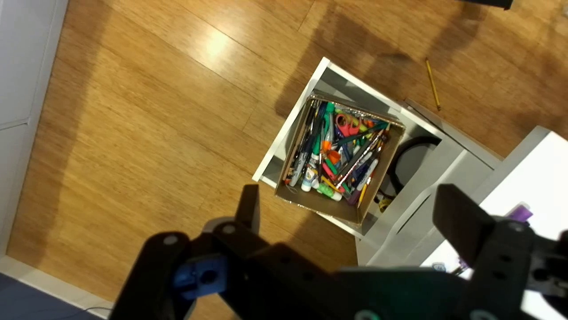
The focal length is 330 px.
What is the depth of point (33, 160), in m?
1.47
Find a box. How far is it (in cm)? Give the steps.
Pixel: (314, 201)
Edge pixels: (291, 141), (384, 175)
Apparent span = √((384 − 291)² + (175 − 141)²) = 99 px
Physical span ≈ 21.1 cm
Depth = focal length × physical span ÷ apparent span = 330 × 21.1 ÷ 99 = 70.3 cm
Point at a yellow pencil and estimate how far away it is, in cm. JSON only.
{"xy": [428, 68], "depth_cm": 111.8}
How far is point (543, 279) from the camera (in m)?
0.11
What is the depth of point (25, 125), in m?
1.34
